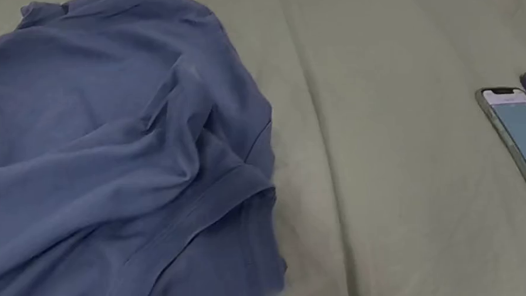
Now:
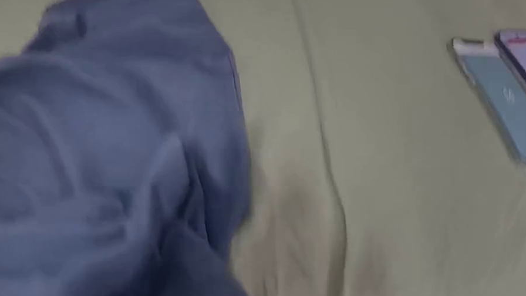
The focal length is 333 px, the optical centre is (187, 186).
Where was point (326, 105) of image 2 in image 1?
[344, 189]
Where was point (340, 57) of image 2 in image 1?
[357, 117]
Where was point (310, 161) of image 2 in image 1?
[325, 273]
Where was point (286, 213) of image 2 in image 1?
out of view
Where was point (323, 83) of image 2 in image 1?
[339, 156]
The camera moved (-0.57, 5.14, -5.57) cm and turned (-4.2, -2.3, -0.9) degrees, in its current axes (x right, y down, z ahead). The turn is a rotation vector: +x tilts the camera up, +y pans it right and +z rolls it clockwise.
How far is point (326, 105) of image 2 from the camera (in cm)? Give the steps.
Same point in image 1: (344, 189)
Lens distortion: too large to triangulate
Depth ≈ 23.5 cm
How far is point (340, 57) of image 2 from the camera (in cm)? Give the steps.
Same point in image 1: (357, 117)
Lens distortion: too large to triangulate
Depth ≈ 25.7 cm
